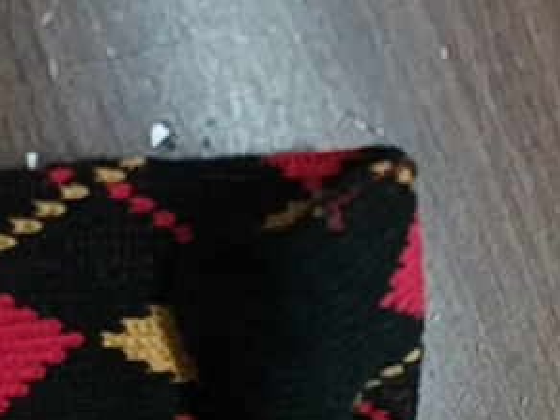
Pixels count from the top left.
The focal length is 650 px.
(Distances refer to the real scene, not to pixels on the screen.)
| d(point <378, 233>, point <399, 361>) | 0.8 in |
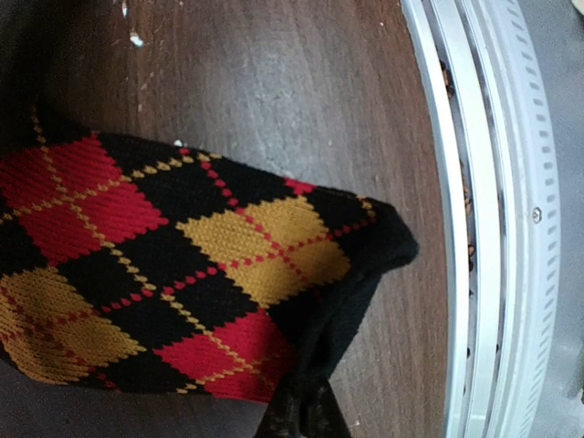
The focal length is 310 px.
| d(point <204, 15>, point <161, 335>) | 4.1 in |
